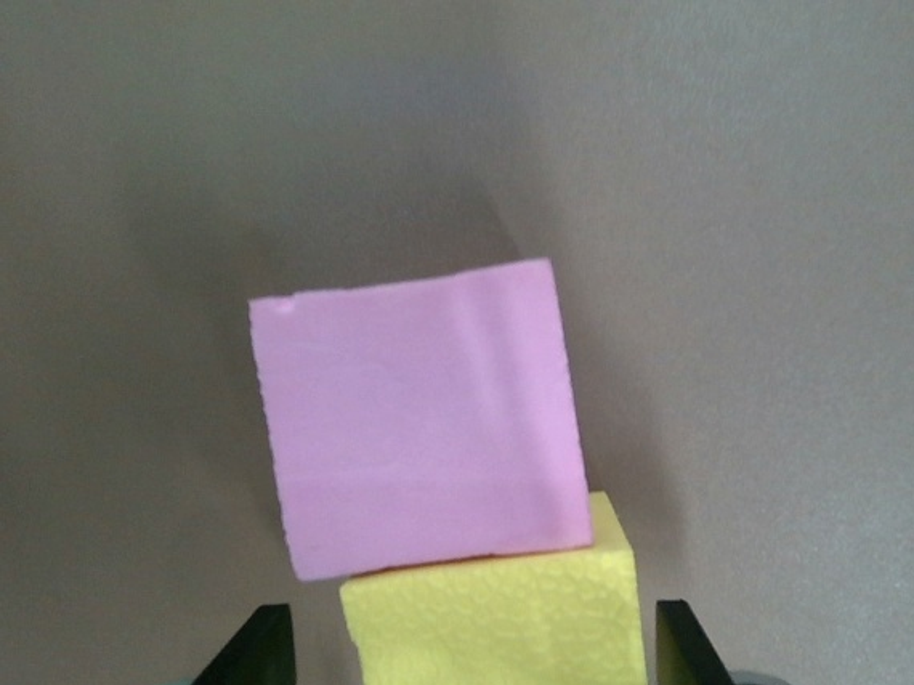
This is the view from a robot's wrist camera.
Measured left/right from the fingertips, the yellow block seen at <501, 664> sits 7mm right.
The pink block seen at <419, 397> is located 70mm from the end effector's fingertips.
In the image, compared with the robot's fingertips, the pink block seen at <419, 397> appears higher.
